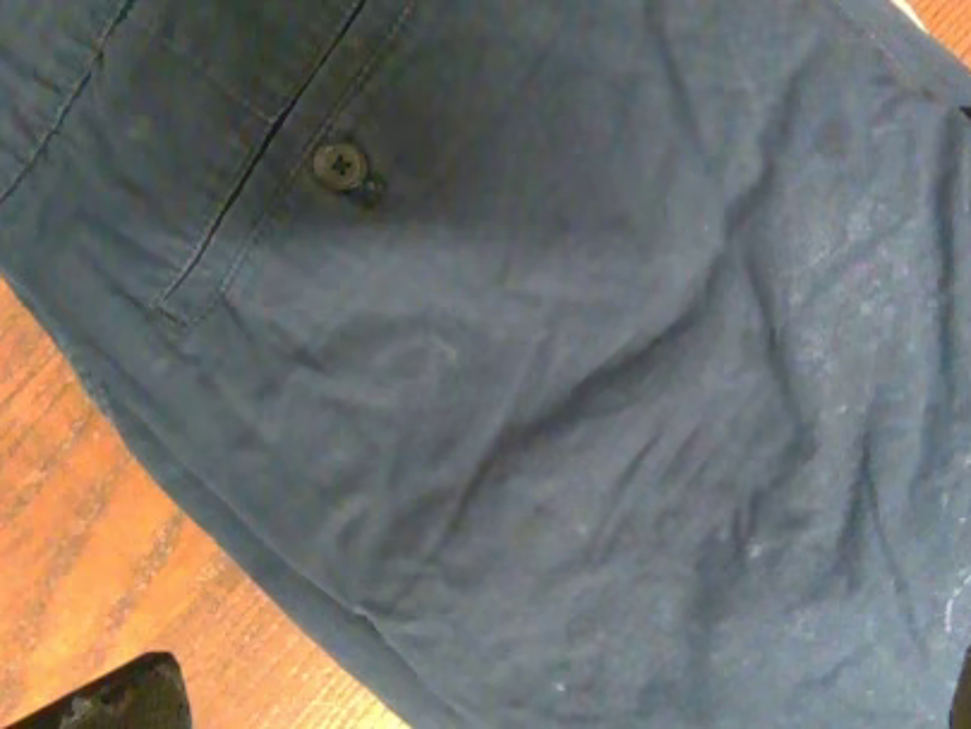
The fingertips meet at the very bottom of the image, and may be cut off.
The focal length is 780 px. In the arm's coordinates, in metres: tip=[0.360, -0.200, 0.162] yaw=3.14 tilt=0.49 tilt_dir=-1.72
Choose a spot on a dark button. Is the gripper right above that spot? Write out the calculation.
Dark button: at (339, 157)
Where the gripper would land: (526, 564)
Offset right in the image ≈ -0.058 m
Offset up in the image ≈ 0.124 m
Image right, in the arm's axes = (cos(yaw), sin(yaw)) = (cos(3.14), sin(3.14)) = (-1.000, 0.002)
Image up, in the arm's axes = (-sin(yaw), cos(yaw)) = (-0.002, -1.000)
Move = offset right * image right + offset up * image up = -0.058 * (-1.000, 0.002) + 0.124 * (-0.002, -1.000) = (0.058, -0.124) m
Goal = tip + move = (0.360, -0.200) + (0.058, -0.124) = (0.418, -0.324) m
Distance to move = sqrt(0.058^2 + (-0.124)^2) = 0.137 m
Lined up (within 0.02 m)? 0.137 >= 0.02, so no
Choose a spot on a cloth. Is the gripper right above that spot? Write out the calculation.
Cloth: at (696, 380)
Where the gripper would land: (526, 564)
Offset right in the image ≈ 0.053 m
Offset up in the image ≈ 0.059 m
Image right, in the arm's axes = (cos(yaw), sin(yaw)) = (cos(3.14), sin(3.14)) = (-1.000, 0.002)
Image up, in the arm's axes = (-sin(yaw), cos(yaw)) = (-0.002, -1.000)
Move = offset right * image right + offset up * image up = 0.053 * (-1.000, 0.002) + 0.059 * (-0.002, -1.000) = (-0.053, -0.059) m
Goal = tip + move = (0.360, -0.200) + (-0.053, -0.059) = (0.307, -0.259) m
Distance to move = sqrt((-0.053)^2 + (-0.059)^2) = 0.079 m
Lined up (within 0.02 m)? 0.079 >= 0.02, so no
